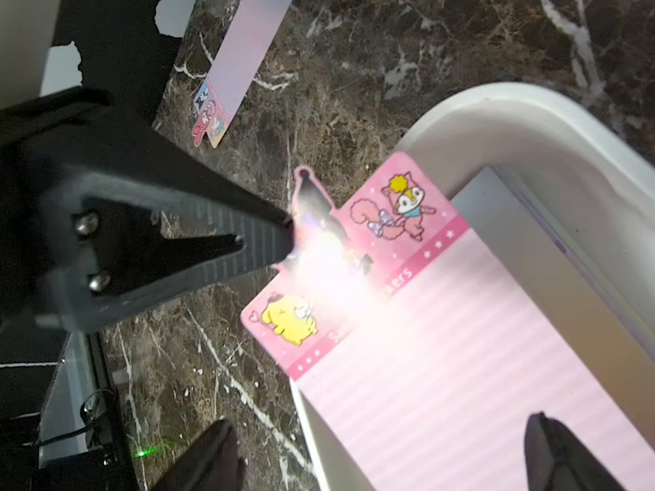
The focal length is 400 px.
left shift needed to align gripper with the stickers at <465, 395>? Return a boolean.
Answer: False
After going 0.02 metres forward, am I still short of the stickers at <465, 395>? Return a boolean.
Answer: True
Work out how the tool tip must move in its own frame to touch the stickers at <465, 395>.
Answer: Right by 0.030 metres, then down by 0.035 metres, then forward by 0.039 metres
